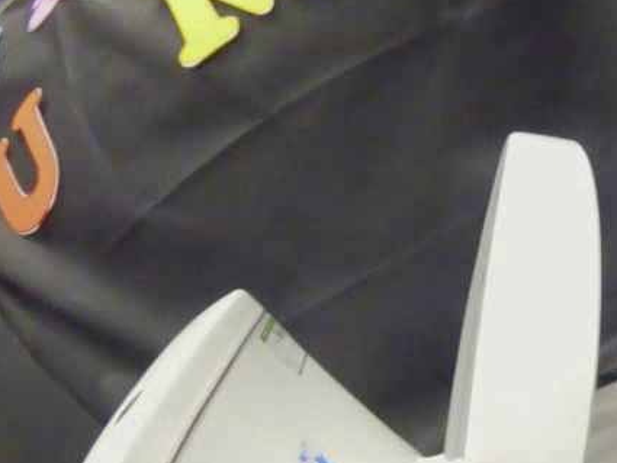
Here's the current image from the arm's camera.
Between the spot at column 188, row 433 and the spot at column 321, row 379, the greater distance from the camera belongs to the spot at column 321, row 379.
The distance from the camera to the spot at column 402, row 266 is 0.955m.
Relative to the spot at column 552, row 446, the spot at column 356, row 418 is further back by 0.411m.
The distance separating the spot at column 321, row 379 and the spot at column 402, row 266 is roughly 0.481m.
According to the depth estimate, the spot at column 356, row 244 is 0.949m from the camera.
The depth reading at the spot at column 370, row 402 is 1.115m.
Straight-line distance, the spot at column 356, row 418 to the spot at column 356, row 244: 0.489m.
